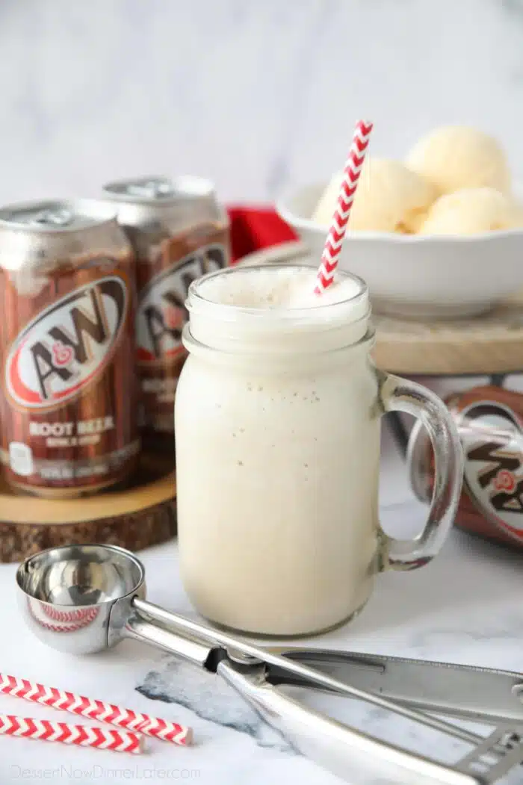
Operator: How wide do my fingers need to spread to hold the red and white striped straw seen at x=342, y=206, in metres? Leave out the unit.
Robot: 0.005
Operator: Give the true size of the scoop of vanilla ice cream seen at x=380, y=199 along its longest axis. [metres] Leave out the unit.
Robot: 0.056
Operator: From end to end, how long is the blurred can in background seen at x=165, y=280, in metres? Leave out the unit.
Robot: 0.120
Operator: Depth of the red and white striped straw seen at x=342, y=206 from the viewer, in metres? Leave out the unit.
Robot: 0.578
